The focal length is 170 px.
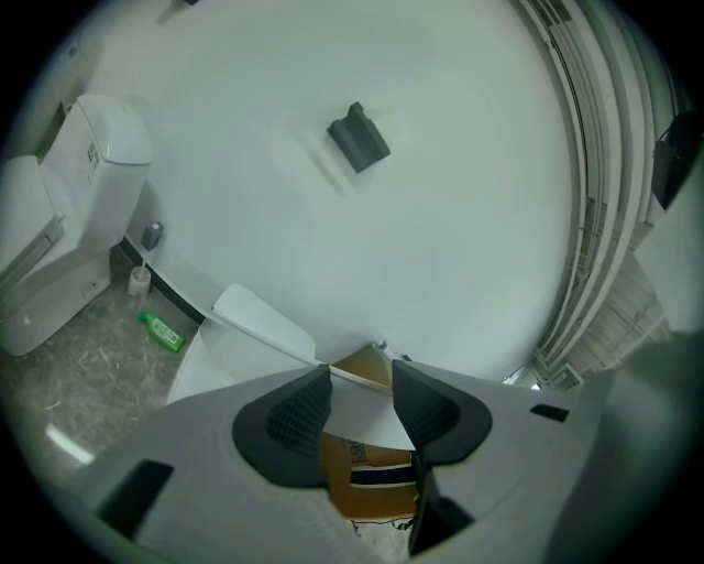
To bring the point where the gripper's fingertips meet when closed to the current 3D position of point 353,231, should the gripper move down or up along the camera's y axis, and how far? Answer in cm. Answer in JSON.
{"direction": "up", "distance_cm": 23.7}

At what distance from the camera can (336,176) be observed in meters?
0.48

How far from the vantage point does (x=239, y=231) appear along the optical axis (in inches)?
19.79

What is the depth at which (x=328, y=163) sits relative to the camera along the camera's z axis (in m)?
0.45

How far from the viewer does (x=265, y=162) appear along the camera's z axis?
41.3 centimetres

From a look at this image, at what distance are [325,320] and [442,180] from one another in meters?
0.77

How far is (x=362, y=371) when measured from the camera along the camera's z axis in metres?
0.82

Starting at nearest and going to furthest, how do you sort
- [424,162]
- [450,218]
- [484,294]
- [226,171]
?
1. [226,171]
2. [424,162]
3. [450,218]
4. [484,294]

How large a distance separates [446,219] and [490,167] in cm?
32.0

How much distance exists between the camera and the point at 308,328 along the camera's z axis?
78.2cm

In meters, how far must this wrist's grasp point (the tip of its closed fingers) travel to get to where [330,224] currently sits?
0.52

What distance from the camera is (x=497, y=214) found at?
62.7cm

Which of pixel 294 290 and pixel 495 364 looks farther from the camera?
pixel 495 364

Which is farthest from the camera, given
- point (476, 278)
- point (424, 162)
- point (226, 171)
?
point (476, 278)

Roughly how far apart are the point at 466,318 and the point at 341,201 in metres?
1.05

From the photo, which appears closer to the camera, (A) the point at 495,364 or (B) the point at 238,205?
(B) the point at 238,205

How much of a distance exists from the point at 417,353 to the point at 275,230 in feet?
3.66

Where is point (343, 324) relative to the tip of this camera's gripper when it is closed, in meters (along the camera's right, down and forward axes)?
(-0.076, 0.152, 0.697)

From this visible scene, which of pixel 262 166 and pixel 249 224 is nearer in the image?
pixel 262 166

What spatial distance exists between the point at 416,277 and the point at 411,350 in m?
0.59

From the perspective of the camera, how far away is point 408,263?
2.269 ft

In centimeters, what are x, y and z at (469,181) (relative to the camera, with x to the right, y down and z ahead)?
(44.8, -40.9, 53.4)

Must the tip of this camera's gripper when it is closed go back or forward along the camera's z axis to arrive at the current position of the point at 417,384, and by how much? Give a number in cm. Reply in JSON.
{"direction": "back", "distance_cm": 3.8}

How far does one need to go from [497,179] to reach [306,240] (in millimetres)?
862

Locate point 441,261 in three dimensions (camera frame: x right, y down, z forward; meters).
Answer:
(0.385, -0.098, 0.713)

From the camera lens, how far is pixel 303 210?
1.691 ft

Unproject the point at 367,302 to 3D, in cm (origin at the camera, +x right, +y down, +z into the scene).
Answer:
(4.8, 9.0, 76.1)
